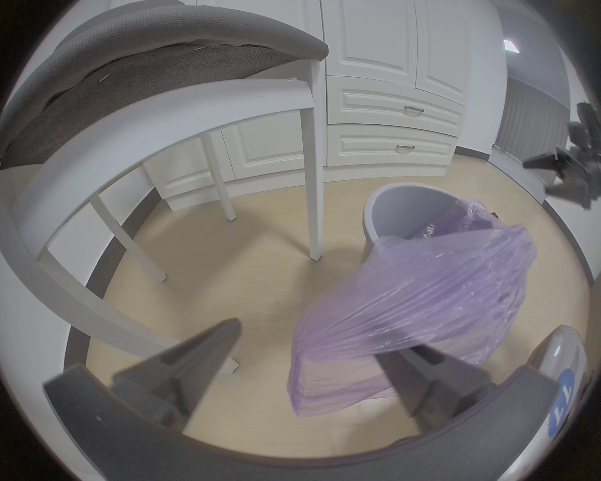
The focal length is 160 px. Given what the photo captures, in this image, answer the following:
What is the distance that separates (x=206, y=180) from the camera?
2.042 feet

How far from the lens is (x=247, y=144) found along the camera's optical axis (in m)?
0.55

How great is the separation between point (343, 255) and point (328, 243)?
0.203ft

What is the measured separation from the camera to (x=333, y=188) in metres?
0.70

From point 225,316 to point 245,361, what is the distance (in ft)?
0.40

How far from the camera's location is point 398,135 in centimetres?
58.7

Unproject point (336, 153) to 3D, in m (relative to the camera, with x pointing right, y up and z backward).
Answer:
(0.156, 0.374, -0.635)

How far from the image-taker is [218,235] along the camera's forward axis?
0.54 meters

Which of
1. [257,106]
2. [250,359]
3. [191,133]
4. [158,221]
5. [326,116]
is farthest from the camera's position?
[158,221]

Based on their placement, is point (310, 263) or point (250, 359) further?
point (310, 263)

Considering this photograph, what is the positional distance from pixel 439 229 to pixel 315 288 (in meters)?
0.29

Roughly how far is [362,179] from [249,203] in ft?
1.81

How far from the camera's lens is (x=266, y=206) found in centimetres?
63.9

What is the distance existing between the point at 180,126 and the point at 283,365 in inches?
14.81

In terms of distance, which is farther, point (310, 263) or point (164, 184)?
point (164, 184)

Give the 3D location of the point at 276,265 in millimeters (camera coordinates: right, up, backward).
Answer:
(-65, -67, -439)

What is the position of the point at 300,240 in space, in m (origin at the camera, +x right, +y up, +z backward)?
(-0.001, 0.000, -0.498)

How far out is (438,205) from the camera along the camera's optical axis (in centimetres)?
22.6

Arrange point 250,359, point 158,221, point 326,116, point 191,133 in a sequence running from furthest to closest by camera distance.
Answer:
point 158,221 > point 326,116 > point 250,359 > point 191,133

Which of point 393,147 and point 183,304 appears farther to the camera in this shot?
point 393,147

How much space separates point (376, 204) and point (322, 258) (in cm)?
25.7

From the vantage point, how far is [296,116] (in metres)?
0.51

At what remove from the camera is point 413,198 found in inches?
9.48
